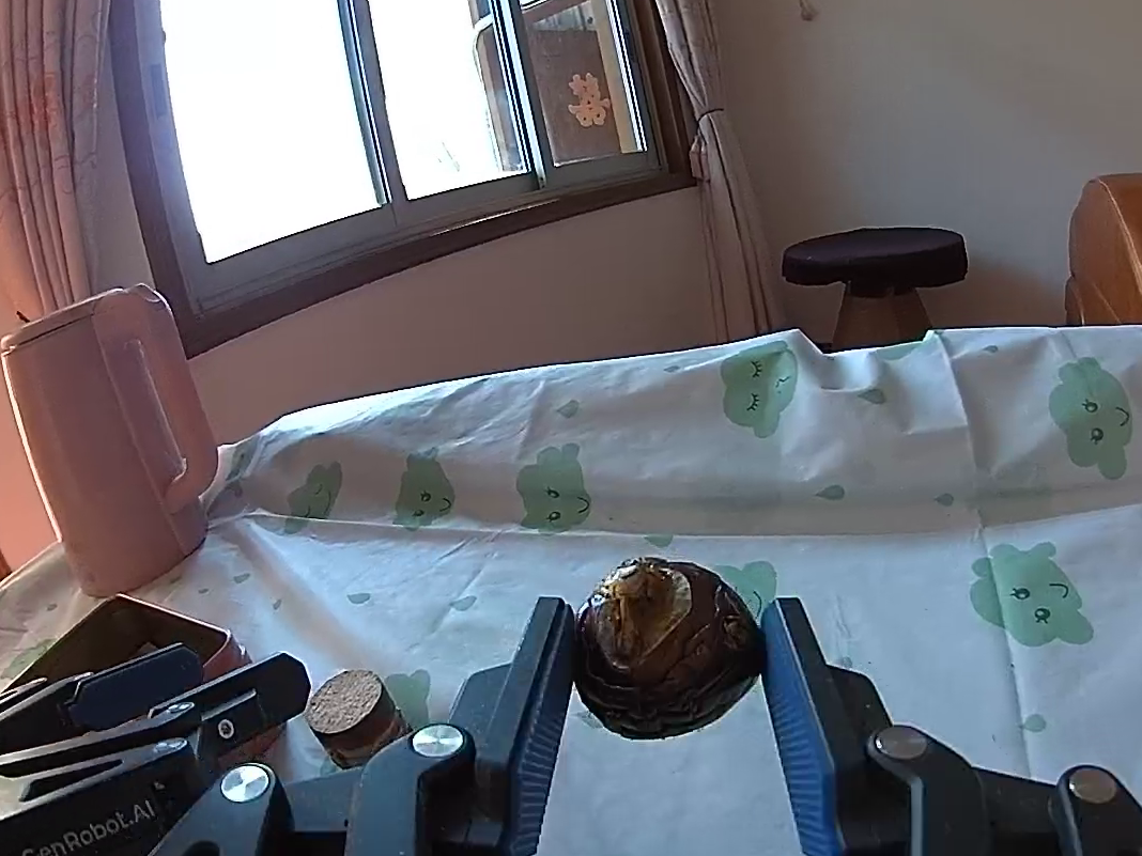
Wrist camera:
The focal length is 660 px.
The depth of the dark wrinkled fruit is 11.2 cm.
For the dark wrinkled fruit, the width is 3.5 cm.
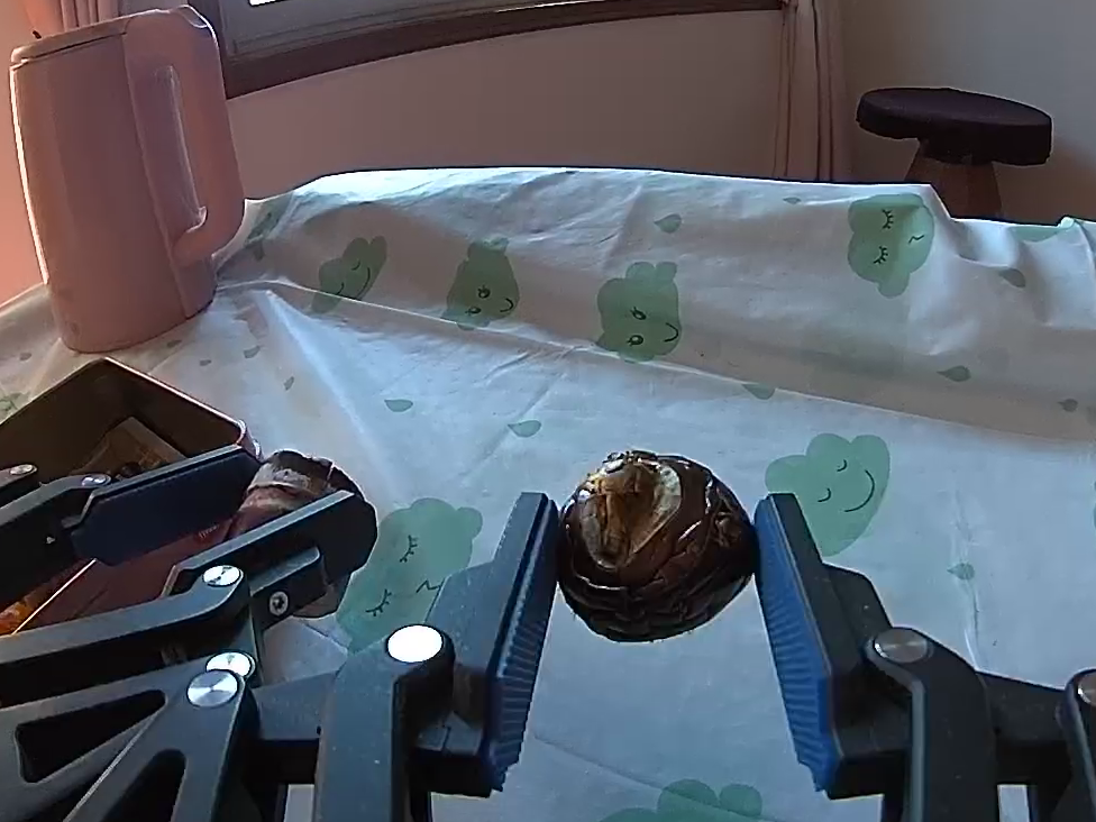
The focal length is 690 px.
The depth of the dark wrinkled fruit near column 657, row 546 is 10.9 cm.
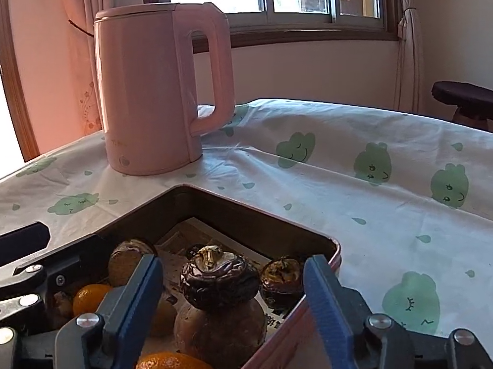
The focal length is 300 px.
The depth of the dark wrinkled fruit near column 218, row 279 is 13.2 cm.
